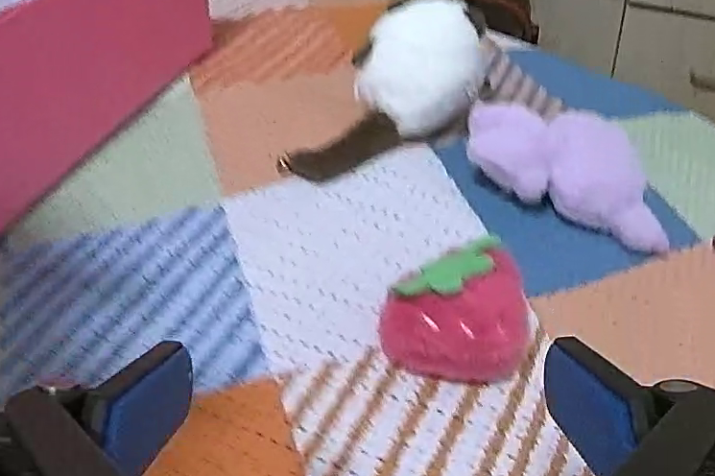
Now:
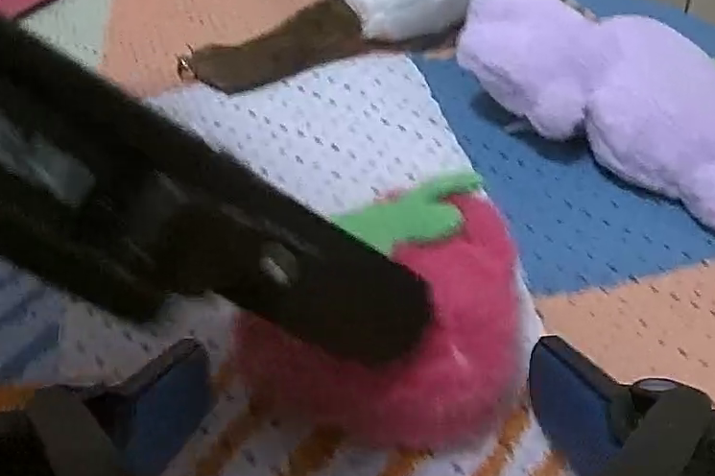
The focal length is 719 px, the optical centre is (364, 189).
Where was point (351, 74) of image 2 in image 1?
[395, 163]
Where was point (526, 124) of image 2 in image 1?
[512, 193]
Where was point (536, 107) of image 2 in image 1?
[518, 183]
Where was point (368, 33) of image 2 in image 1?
[402, 133]
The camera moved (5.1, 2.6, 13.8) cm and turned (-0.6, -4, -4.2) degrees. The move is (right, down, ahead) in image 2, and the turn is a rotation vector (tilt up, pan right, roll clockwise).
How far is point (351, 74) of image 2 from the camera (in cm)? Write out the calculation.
Same point in image 1: (395, 163)
Lens distortion: small
Without the rotation = (395, 163) rotated by (0.6, 4, 4.2) degrees = (448, 159)
Parallax in x = 448 - 351 = 97 px
Pixels from centre = 448 - 364 = 84 px
Depth = (focal length * move right - pixels from centre * move ahead) / parallax = (719 * 5.1 - 84 * 13.8) / 97 = (3666.9 - 1159.2) / 97 = 2507.7 / 97 = 25.9 cm
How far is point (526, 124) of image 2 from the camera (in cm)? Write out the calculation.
Same point in image 1: (512, 193)
Lens distortion: small
Without the rotation = (512, 193) rotated by (0.6, 4, 4.2) degrees = (565, 198)
Parallax in y = 198 - 124 = 74 px
Pixels from centre = 198 - 189 = 9 px
Depth = (focal length * move down - pixels from centre * move ahead) / parallax = (719 * 2.6 - 9 * 13.8) / 74 = (1869.4 - 124.2) / 74 = 1745.2 / 74 = 23.6 cm
